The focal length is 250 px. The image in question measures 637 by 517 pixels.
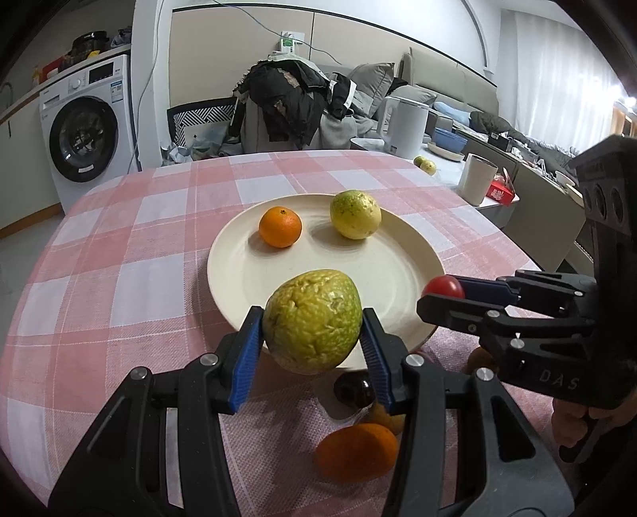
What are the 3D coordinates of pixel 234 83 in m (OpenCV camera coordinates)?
(-0.632, -1.360, 1.594)

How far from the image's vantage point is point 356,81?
59.40 inches

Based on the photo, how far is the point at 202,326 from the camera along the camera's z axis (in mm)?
192

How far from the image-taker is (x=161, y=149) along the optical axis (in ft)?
4.278

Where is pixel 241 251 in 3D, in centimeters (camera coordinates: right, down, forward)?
(-7.6, 0.2, 25.6)

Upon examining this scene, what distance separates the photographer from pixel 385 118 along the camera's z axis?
97.8 centimetres

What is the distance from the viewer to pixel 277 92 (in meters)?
1.065

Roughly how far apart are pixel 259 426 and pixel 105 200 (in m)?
0.475

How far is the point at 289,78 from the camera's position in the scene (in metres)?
1.096

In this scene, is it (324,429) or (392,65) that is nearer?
(324,429)

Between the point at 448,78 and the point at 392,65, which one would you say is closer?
the point at 392,65

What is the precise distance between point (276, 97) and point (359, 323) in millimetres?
1274

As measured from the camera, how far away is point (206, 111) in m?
1.686

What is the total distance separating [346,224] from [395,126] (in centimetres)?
89.1

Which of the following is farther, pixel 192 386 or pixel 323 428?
pixel 323 428

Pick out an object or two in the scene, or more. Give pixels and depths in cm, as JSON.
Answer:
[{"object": "dark round fruit", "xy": [354, 391], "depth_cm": 14.3}, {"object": "cream plate", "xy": [358, 262], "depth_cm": 27.0}, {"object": "yellow-green fruit", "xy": [356, 214], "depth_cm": 26.9}, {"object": "wrinkled green fruit", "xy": [313, 320], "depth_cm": 10.0}]

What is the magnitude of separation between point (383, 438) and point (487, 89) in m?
4.104

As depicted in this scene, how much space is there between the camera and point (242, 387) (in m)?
0.074
